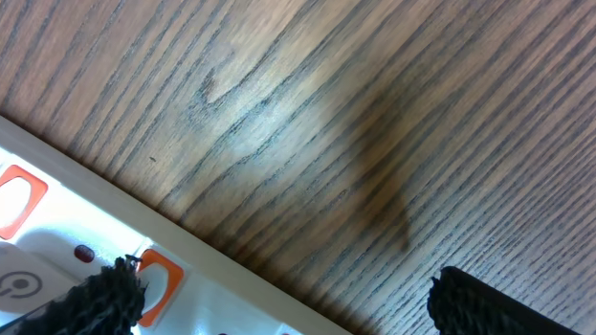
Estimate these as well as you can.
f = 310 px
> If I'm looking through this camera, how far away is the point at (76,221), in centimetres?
10.1
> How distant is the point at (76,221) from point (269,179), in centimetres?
6.6
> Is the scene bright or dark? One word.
Bright
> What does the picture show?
A wood-grain surface with part of a white object with orange-rimmed switches at the lower left, and dark gripper tips at the bottom edge.
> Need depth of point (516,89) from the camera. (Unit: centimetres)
10.3
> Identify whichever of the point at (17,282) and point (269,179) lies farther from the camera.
point (269,179)
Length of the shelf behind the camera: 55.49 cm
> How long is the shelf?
55.49 cm
